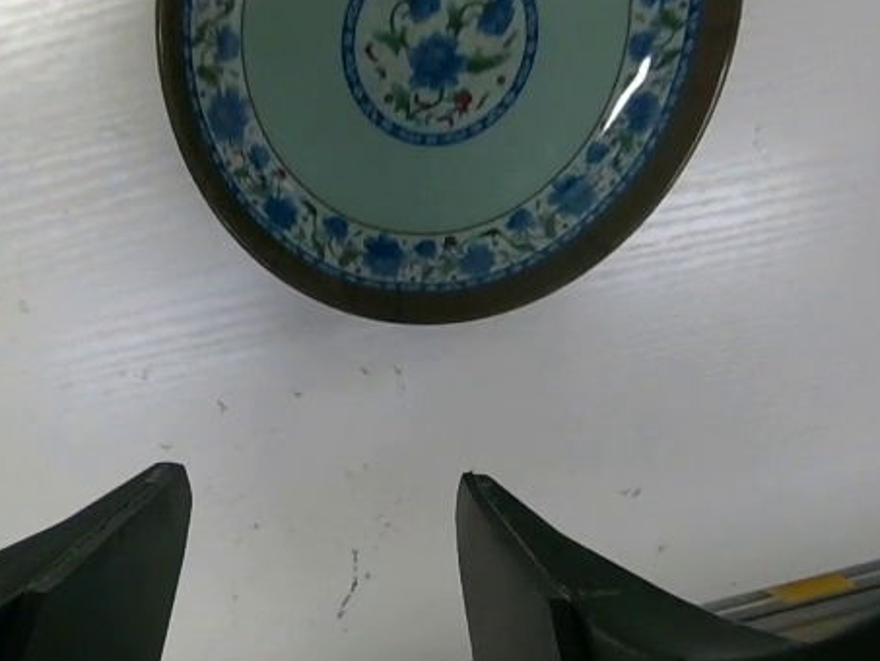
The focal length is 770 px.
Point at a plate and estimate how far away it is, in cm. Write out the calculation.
Location: (428, 119)
Edge pixels: (173, 124), (704, 124)
Apparent size = 704 − 173 = 531 px
True size ≈ 14.6 cm
Depth = focal length × true size ÷ apparent size = 770 × 14.6 ÷ 531 = 21.2 cm
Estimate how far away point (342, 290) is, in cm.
22.2
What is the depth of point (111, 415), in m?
0.27
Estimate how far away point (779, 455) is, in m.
0.32
